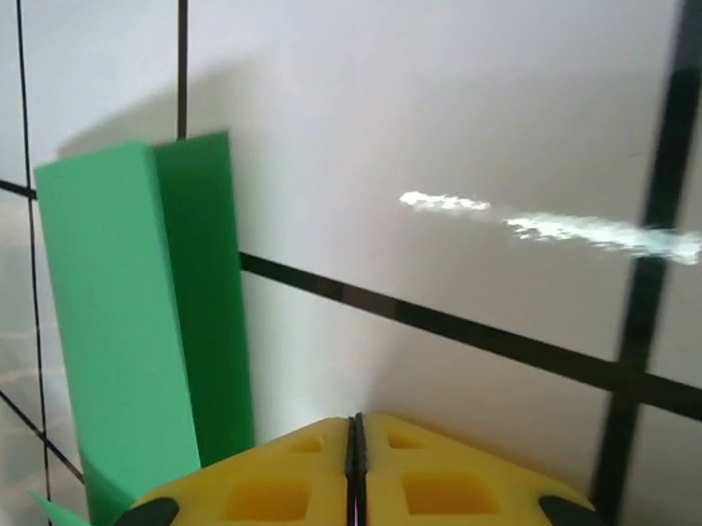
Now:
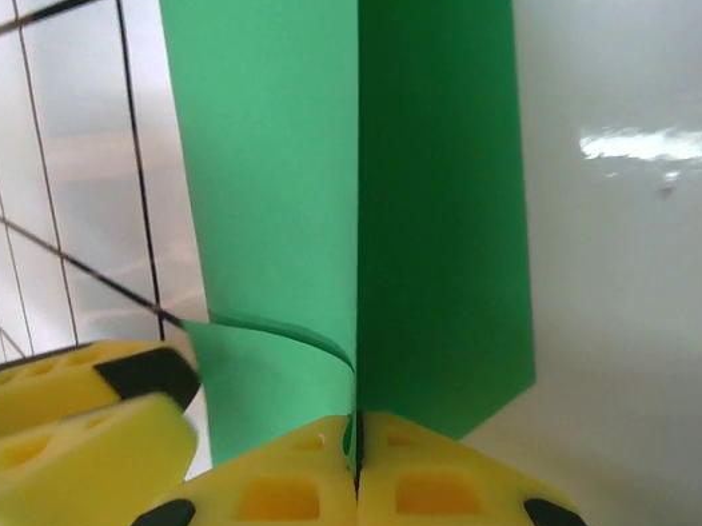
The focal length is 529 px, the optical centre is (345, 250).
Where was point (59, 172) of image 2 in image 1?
out of view
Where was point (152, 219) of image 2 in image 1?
[43, 369]
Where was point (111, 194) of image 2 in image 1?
[14, 335]
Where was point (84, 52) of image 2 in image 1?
[2, 223]
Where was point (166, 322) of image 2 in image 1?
[49, 449]
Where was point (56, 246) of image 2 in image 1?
out of view
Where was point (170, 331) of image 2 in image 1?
[50, 458]
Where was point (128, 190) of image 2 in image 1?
[27, 339]
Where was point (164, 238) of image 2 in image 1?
[50, 387]
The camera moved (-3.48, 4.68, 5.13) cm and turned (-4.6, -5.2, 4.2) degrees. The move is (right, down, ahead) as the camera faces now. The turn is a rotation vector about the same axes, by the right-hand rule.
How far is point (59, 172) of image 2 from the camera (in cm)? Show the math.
In image 1: out of view, so can't triangulate
Depth ≈ 22.1 cm
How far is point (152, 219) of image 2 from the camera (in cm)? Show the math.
In image 1: (43, 369)
Lens distortion: small
Corrected for the turn = (43, 369) rotated by (4.6, 5.2, -4.2) degrees = (115, 340)
Shift in y = 340 − 219 = 121 px
Pixels from centre = 340 − 250 = 90 px
Depth = (focal length × move down − pixels from centre × move ahead) / shift = (529 × 4.68 − 90 × 5.13) / 121 = (2475.72 − 461.7) / 121 = 2014.02 / 121 = 16.6 cm
